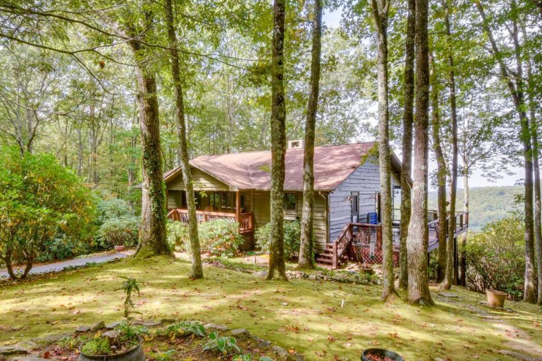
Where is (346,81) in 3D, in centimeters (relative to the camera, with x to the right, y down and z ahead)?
(585, -786, 2484)

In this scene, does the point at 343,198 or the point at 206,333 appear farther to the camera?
the point at 343,198

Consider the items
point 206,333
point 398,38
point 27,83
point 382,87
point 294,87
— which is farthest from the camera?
point 27,83

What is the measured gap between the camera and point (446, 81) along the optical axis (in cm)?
1131

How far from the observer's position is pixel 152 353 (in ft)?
11.1

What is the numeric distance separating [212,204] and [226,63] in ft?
45.7

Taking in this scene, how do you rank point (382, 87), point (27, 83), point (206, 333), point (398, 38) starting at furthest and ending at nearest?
point (27, 83) > point (398, 38) > point (382, 87) > point (206, 333)

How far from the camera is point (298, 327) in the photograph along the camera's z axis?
4.76 m

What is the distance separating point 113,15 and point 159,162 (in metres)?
5.93

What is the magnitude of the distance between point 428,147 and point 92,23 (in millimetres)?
6266

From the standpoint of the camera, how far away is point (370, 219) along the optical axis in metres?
16.3

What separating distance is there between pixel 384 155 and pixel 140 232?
740cm

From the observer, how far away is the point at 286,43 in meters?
9.28

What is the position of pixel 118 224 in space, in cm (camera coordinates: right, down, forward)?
(-750, 216, 1403)

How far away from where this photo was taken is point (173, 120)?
17877 millimetres

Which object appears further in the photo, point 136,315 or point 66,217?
point 66,217

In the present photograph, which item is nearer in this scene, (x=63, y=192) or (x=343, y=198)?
(x=63, y=192)

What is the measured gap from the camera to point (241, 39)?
66.8 ft

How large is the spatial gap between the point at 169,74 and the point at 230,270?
5765 mm

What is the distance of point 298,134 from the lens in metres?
28.4

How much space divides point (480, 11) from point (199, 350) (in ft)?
43.2

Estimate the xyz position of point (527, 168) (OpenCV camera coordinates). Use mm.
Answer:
(8325, -389, 10693)

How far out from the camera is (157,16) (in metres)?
4.34
